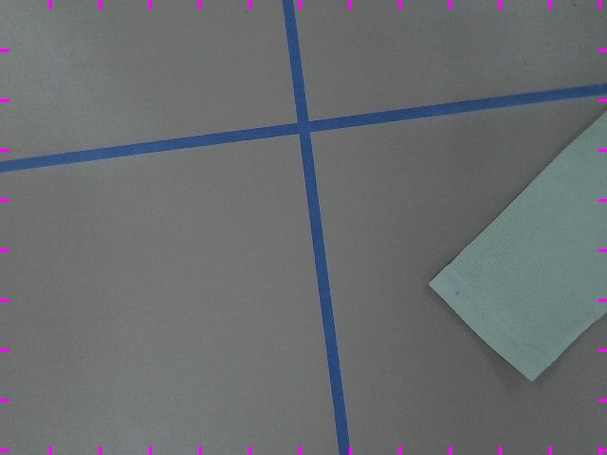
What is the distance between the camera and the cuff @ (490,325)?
15.3 inches
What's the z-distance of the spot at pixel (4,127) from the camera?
15.9 inches
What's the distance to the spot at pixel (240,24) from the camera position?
15.9 inches
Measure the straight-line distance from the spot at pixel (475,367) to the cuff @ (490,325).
1.6 inches
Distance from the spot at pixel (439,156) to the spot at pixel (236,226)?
7.6 inches
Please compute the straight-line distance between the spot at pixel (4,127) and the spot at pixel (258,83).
9.4 inches
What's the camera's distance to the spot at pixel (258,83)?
15.8 inches
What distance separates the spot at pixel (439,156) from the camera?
15.6 inches
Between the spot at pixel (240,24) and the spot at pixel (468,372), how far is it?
14.7 inches
